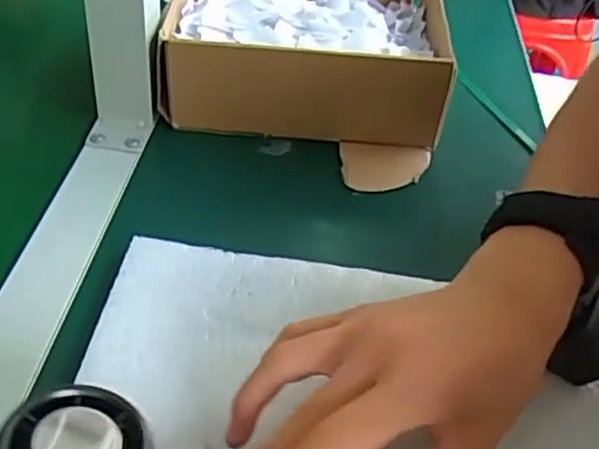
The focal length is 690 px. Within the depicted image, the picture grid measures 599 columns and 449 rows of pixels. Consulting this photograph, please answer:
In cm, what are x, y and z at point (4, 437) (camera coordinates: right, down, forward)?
(-10.5, 7.6, 24.0)

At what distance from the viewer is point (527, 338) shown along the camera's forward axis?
292 millimetres

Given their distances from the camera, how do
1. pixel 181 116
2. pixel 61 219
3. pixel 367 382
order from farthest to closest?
1. pixel 181 116
2. pixel 61 219
3. pixel 367 382

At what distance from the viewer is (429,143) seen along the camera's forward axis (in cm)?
50.5

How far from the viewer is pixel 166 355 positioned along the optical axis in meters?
0.344

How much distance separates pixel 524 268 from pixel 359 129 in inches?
8.32

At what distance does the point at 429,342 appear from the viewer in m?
0.277

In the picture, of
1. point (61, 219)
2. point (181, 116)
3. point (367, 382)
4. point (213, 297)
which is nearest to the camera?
point (367, 382)

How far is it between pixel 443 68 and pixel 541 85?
0.994 metres

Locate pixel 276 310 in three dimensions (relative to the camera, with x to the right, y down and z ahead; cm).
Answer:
(-1.3, 4.7, 37.2)

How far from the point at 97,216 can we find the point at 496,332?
270 mm

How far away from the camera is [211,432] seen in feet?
1.040

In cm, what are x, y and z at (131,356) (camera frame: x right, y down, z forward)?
(-8.4, 6.7, 34.1)

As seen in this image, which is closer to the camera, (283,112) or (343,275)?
(343,275)

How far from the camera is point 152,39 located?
18.27 inches

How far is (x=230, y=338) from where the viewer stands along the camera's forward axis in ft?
1.163

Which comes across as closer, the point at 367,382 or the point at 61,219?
the point at 367,382

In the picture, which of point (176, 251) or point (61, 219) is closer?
point (176, 251)

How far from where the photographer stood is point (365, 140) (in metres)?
0.503

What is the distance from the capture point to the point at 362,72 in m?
0.462

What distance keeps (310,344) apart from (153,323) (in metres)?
0.102

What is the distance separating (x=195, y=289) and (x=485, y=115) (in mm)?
291

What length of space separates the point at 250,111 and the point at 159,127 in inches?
2.72
